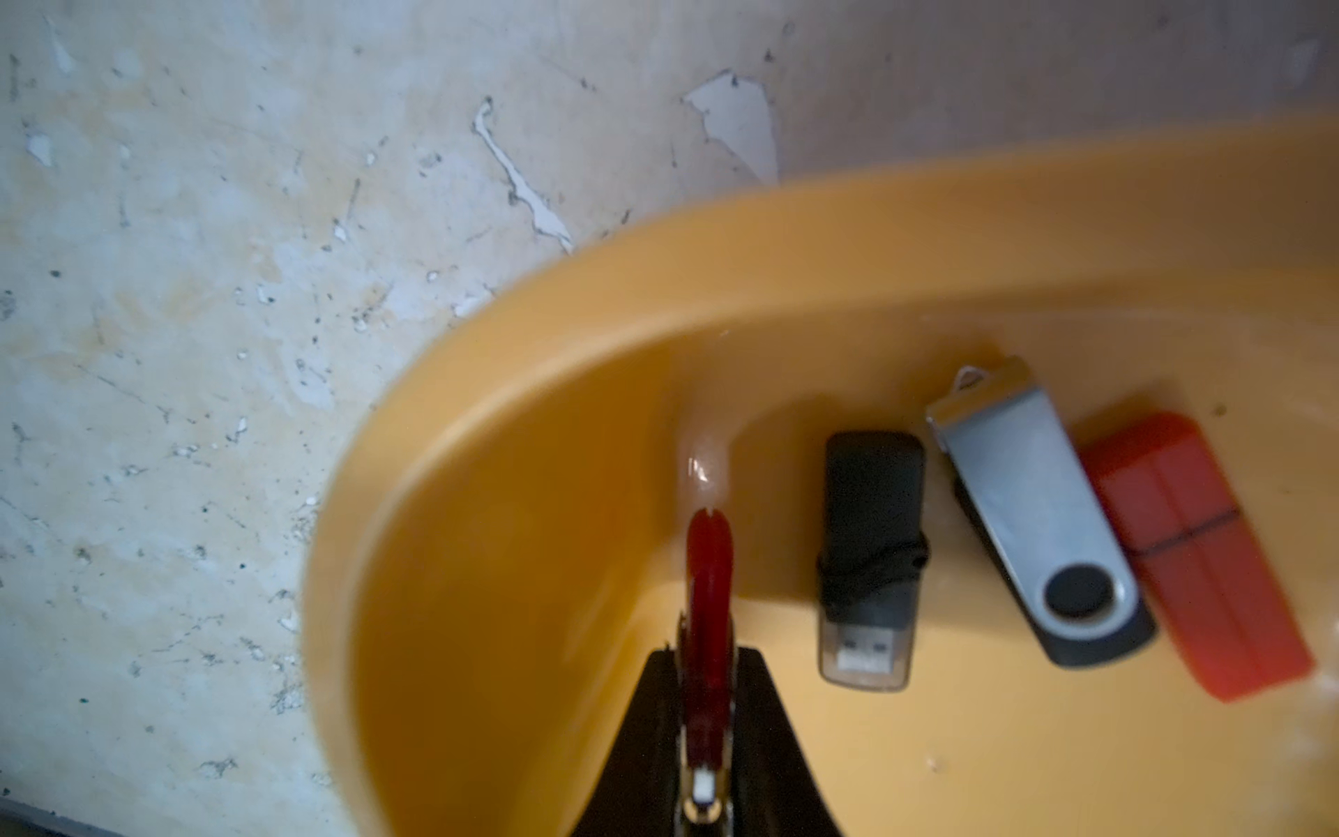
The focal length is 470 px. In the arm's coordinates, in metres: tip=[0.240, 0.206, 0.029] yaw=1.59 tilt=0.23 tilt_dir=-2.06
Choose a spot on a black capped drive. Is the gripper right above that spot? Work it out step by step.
Black capped drive: pixel (870, 536)
Going straight down, the gripper lands at: (704, 607)
Error right in the picture ≈ 0.033 m
Error up in the picture ≈ 0.029 m
Picture right, in the arm's axes = (cos(yaw), sin(yaw)) = (cos(1.59), sin(1.59)) = (-0.019, 1.000)
Picture up, in the arm's axes = (-sin(yaw), cos(yaw)) = (-1.000, -0.019)
Move = error right * picture right + error up * picture up = 0.033 * (-0.019, 1.000) + 0.029 * (-1.000, -0.019) = (-0.030, 0.032) m
New position = tip + move = (0.240, 0.206) + (-0.030, 0.032) = (0.210, 0.238) m
Distance to move = sqrt((-0.030)^2 + 0.032^2) = 0.044 m
Lined up (within 0.02 m)? 0.044 >= 0.02, so no
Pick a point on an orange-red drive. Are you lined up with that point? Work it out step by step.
Orange-red drive: pixel (1197, 552)
Going straight down, the gripper lands at: (704, 607)
Error right in the picture ≈ 0.085 m
Error up in the picture ≈ 0.032 m
Picture right, in the arm's axes = (cos(yaw), sin(yaw)) = (cos(1.59), sin(1.59)) = (-0.019, 1.000)
Picture up, in the arm's axes = (-sin(yaw), cos(yaw)) = (-1.000, -0.019)
Move = error right * picture right + error up * picture up = 0.085 * (-0.019, 1.000) + 0.032 * (-1.000, -0.019) = (-0.034, 0.084) m
New position = tip + move = (0.240, 0.206) + (-0.034, 0.084) = (0.206, 0.290) m
Distance to move = sqrt((-0.034)^2 + 0.084^2) = 0.091 m
Lined up (within 0.02 m)? 0.091 >= 0.02, so no
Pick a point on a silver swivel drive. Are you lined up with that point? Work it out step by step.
Silver swivel drive: pixel (1029, 508)
Going straight down, the gripper lands at: (704, 607)
Error right in the picture ≈ 0.056 m
Error up in the picture ≈ 0.039 m
Picture right, in the arm's axes = (cos(yaw), sin(yaw)) = (cos(1.59), sin(1.59)) = (-0.019, 1.000)
Picture up, in the arm's axes = (-sin(yaw), cos(yaw)) = (-1.000, -0.019)
Move = error right * picture right + error up * picture up = 0.056 * (-0.019, 1.000) + 0.039 * (-1.000, -0.019) = (-0.040, 0.055) m
New position = tip + move = (0.240, 0.206) + (-0.040, 0.055) = (0.200, 0.261) m
Distance to move = sqrt((-0.040)^2 + 0.055^2) = 0.068 m
Lined up (within 0.02 m)? 0.068 >= 0.02, so no
